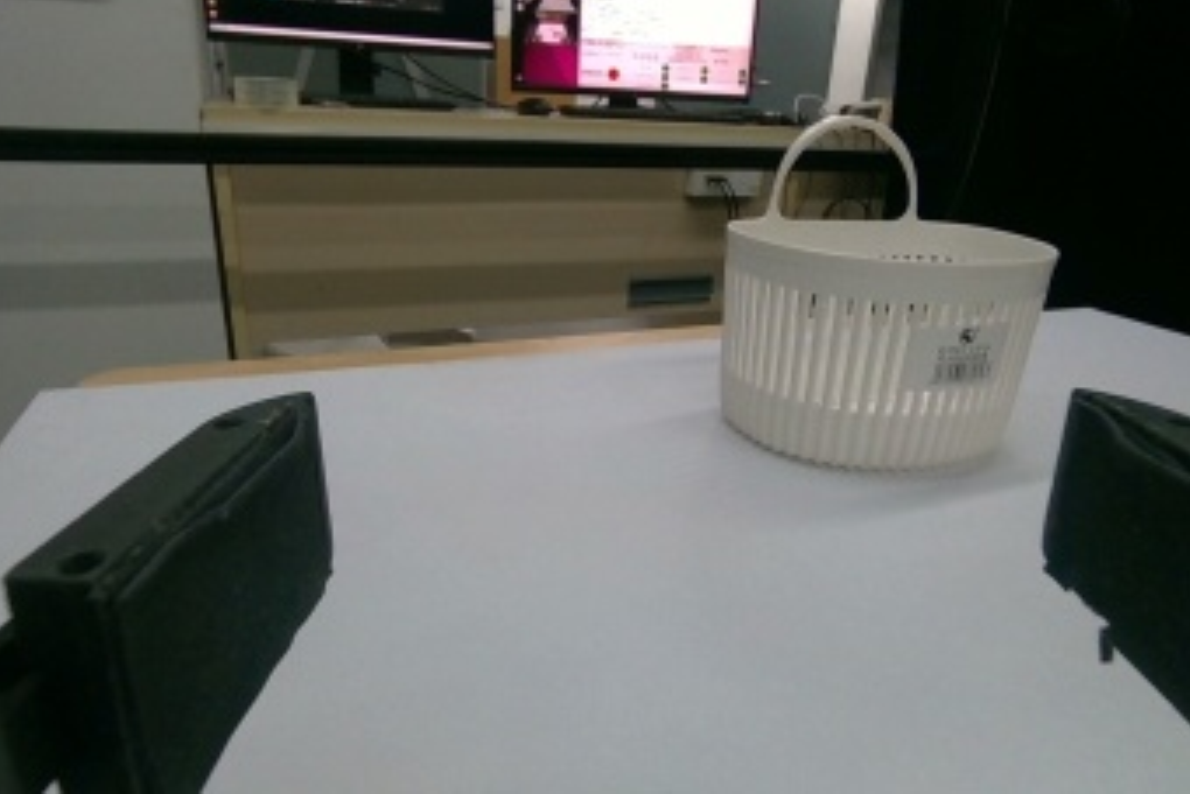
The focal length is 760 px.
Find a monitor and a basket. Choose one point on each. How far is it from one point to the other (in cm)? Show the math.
Monitor: at (635, 22), depth ~ 179.2 cm
Basket: at (883, 309), depth ~ 32.3 cm
Offset across the image ~ 80.7 cm
Depth offset = 179.2 - 32.3 = 146.9 cm
Distance = sqrt(offset across the image**2 + depth offset**2) = sqrt(80.7**2 + 146.9**2) = 167.6 cm
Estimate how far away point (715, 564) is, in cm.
28.0
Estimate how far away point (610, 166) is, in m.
1.225
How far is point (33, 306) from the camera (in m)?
1.239
